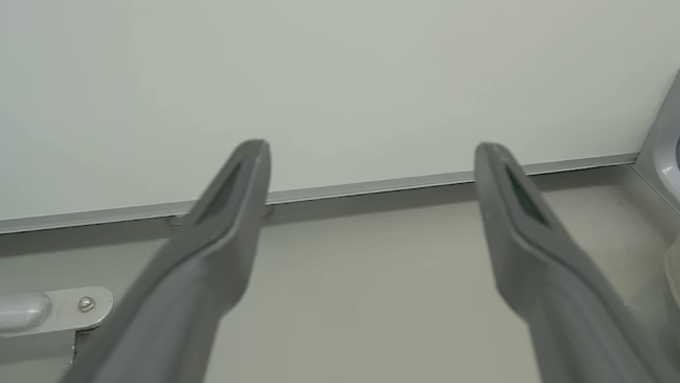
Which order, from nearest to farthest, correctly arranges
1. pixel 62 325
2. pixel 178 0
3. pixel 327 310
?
pixel 178 0 < pixel 62 325 < pixel 327 310

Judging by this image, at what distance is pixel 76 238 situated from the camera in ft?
2.129

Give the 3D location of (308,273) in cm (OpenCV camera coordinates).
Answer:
(-3.7, 9.8, 63.3)

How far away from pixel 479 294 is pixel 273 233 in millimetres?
267

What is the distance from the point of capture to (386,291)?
0.618m

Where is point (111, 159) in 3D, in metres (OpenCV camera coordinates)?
(-0.237, -0.034, 0.534)

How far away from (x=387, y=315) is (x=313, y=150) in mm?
206

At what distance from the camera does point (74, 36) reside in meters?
0.437

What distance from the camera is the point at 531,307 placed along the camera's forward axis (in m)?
0.079

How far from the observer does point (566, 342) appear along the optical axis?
0.068 metres

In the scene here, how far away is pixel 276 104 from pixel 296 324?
244 mm

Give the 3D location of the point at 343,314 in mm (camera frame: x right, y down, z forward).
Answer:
(5, 137, 595)

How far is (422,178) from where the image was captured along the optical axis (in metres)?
0.652

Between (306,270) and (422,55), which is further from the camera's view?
(306,270)

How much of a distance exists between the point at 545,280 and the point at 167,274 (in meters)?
0.055

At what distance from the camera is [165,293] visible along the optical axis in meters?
0.074

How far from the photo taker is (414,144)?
0.612 m

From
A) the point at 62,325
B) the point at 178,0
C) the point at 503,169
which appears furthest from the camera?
the point at 62,325

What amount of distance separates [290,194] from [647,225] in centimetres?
50.5

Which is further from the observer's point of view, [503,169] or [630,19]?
[630,19]

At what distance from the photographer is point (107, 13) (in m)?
0.430

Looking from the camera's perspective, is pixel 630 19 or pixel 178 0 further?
pixel 630 19

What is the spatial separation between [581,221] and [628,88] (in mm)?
197
